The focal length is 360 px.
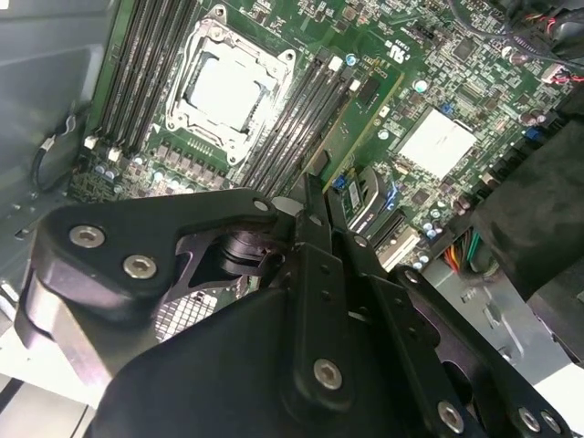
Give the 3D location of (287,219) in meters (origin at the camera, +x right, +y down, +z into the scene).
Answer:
(-0.001, 0.001, 0.125)

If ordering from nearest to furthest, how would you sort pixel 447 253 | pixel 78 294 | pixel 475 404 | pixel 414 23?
pixel 78 294 < pixel 475 404 < pixel 414 23 < pixel 447 253

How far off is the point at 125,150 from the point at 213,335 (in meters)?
0.274

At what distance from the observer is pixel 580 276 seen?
0.195 m

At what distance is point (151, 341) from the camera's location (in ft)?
0.229

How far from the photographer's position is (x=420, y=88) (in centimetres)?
26.4

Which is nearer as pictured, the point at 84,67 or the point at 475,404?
the point at 475,404

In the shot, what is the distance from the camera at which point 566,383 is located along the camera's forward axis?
20.6 centimetres

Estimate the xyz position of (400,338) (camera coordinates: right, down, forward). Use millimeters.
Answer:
(24, 27, 80)

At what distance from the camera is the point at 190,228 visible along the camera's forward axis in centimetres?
8.9

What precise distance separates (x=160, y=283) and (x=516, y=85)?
0.289 m

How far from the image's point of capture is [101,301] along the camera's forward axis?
0.066 m

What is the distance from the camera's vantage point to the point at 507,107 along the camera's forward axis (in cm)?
26.8

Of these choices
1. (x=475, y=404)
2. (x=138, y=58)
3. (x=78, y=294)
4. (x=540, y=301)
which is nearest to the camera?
(x=78, y=294)

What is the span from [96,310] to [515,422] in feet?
0.291

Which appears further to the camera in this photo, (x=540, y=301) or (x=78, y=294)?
(x=540, y=301)

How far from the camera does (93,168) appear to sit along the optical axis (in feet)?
1.045

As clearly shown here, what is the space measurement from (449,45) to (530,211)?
12.6 cm

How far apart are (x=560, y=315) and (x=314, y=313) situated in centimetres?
19.5

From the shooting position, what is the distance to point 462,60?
254mm

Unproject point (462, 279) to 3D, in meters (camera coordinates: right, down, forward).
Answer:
(0.136, 0.050, 0.285)

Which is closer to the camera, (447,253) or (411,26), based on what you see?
(411,26)

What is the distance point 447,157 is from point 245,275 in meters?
0.228
